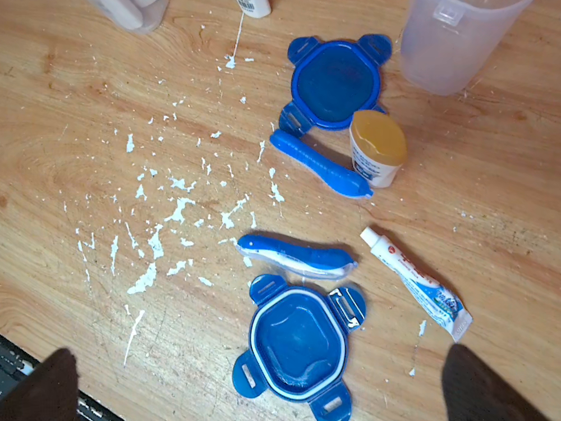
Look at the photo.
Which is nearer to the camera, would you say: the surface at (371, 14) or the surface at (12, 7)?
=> surface at (371, 14)
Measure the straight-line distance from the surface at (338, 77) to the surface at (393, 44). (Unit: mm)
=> 63
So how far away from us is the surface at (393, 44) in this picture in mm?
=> 361
